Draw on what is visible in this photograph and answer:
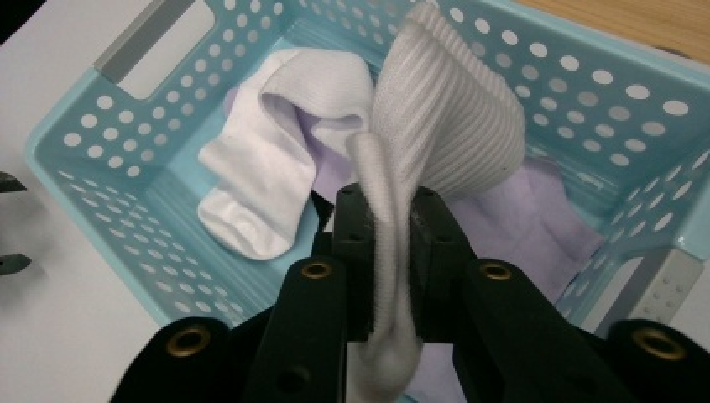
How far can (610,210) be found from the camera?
0.653 feet

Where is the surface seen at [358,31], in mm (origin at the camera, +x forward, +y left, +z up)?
(256, -2, 120)

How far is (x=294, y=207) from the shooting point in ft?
0.746

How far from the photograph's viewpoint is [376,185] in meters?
0.095

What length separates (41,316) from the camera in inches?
10.68

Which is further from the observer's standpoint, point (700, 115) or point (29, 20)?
point (29, 20)

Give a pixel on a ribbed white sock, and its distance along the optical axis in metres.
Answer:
(445, 126), 0.113 metres

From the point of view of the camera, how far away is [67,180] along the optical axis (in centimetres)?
20.8

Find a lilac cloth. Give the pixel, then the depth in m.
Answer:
(537, 219), 0.203 m

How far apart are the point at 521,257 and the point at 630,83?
0.097 m

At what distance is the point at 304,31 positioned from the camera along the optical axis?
0.958ft

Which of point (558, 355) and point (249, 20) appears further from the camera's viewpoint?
point (249, 20)

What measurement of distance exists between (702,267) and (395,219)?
108 millimetres

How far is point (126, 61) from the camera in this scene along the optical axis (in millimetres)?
222

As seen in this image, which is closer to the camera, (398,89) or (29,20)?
(398,89)

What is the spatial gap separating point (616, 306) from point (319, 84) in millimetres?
188

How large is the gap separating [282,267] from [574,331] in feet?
0.647

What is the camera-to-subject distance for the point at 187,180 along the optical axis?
0.273 m

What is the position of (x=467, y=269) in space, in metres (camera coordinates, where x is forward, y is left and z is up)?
(0.072, -0.022, -0.014)
